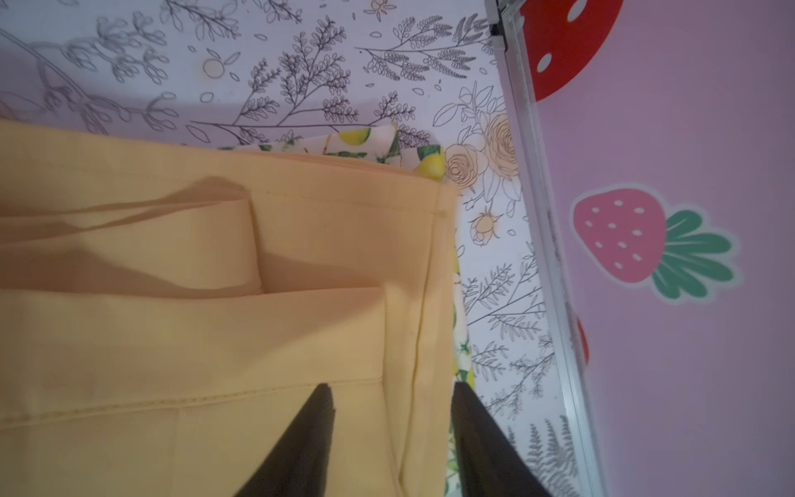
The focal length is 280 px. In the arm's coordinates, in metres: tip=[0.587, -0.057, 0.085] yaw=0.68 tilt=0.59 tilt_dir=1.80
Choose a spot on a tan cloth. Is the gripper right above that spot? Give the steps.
Tan cloth: at (352, 226)
Spot straight below the gripper: (374, 368)
Offset right in the picture ≈ -0.011 m
Offset up in the picture ≈ 0.059 m
Picture right, in the arm's axes = (cos(yaw), sin(yaw)) = (cos(0.68), sin(0.68)) = (0.778, 0.629)
Picture up, in the arm's axes = (-sin(yaw), cos(yaw)) = (-0.629, 0.778)
Move = offset right × picture right + offset up × picture up = -0.011 × (0.778, 0.629) + 0.059 × (-0.629, 0.778) = (-0.046, 0.039) m
Goal = tip + move = (0.587, -0.057) + (-0.046, 0.039) = (0.541, -0.018) m
Distance to move = √((-0.046)² + 0.039²) = 0.060 m
Lined up (within 0.02 m)? 0.060 ≥ 0.02, so no
